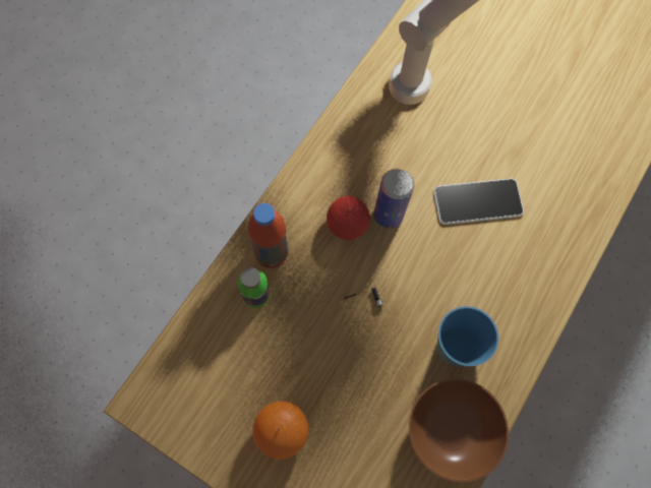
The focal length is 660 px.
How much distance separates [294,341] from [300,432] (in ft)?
0.532

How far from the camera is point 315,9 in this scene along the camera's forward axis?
2045 millimetres

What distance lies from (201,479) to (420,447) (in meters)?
0.335

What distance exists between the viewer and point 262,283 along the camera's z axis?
1.027m

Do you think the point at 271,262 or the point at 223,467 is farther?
the point at 271,262

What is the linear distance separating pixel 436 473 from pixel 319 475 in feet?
0.585

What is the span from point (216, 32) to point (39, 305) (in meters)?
0.946

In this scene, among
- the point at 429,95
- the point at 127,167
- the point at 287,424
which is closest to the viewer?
the point at 287,424

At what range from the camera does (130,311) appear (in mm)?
1716

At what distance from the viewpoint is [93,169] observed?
1849 mm

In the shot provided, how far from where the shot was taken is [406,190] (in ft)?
3.366

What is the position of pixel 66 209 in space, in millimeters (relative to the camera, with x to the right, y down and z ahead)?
(-705, -93, 1807)

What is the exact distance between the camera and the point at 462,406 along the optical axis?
1.042 metres

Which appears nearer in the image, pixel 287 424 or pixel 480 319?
pixel 287 424

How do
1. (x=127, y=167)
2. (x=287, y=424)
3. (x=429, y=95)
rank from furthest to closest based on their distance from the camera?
(x=127, y=167)
(x=429, y=95)
(x=287, y=424)

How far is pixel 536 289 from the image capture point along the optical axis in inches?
43.97

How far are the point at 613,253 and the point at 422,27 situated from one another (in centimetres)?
105.1

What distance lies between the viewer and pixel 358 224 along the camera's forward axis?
1.086 m

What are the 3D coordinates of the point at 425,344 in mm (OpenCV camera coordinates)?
(163, 163, 1082)

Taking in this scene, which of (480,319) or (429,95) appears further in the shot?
(429,95)

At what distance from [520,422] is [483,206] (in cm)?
73.1

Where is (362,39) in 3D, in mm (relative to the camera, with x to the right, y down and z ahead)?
(113, -621, 2012)

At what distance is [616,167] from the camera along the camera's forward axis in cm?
119.7
